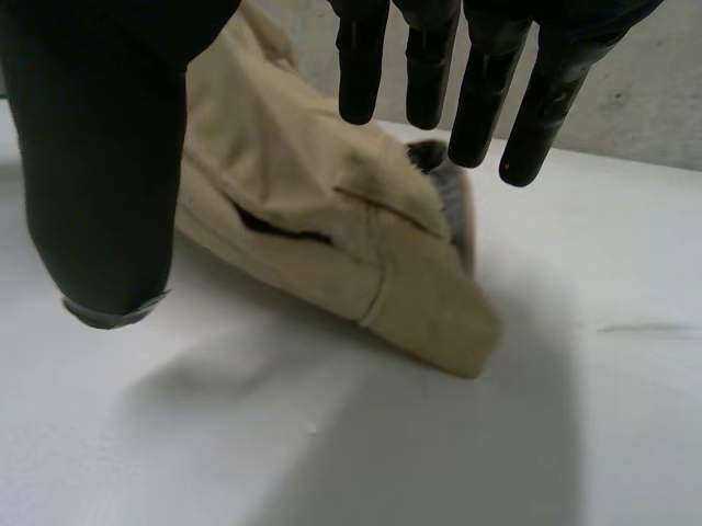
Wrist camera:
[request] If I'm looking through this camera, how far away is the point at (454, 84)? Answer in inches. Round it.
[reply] It's roughly 26 in from the lens.
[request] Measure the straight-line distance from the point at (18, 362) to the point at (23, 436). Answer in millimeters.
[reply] My estimate is 65 mm.
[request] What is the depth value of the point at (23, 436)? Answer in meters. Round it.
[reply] Looks like 0.24 m.
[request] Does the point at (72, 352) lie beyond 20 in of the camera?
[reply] No
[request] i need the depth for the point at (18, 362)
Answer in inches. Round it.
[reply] Maybe 11 in.
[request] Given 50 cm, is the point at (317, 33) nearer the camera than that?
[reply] No
